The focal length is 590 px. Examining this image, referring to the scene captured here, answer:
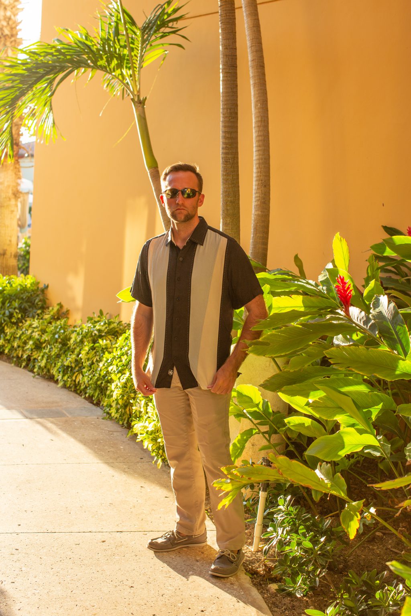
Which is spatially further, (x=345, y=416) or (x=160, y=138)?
(x=160, y=138)

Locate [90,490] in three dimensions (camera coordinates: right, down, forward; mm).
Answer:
(-787, 1247, 4004)

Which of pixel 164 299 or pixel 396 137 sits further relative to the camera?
pixel 396 137

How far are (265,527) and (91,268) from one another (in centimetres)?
506

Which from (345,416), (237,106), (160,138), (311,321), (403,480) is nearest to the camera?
(403,480)

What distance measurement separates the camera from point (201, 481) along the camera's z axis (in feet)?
11.0

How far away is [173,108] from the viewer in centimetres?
668

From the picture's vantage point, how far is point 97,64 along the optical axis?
5750 millimetres

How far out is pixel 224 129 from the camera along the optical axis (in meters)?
4.51

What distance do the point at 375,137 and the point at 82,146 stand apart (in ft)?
13.7

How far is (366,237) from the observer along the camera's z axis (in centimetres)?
521

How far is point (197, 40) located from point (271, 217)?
2.28m

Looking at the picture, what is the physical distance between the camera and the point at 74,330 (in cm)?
726

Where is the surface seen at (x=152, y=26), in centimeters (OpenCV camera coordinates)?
(-50, -265, 552)

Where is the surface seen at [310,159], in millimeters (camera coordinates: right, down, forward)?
(990, -1398, 5520)

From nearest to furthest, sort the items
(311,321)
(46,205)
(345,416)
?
1. (345,416)
2. (311,321)
3. (46,205)

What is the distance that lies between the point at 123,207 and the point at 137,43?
212 centimetres

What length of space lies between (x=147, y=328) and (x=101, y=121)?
4.99m

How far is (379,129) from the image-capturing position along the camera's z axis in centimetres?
515

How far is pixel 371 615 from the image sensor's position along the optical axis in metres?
2.43

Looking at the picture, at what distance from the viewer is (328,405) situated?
210 cm

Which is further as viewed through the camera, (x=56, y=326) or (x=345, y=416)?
(x=56, y=326)

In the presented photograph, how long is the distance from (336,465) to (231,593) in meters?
0.87
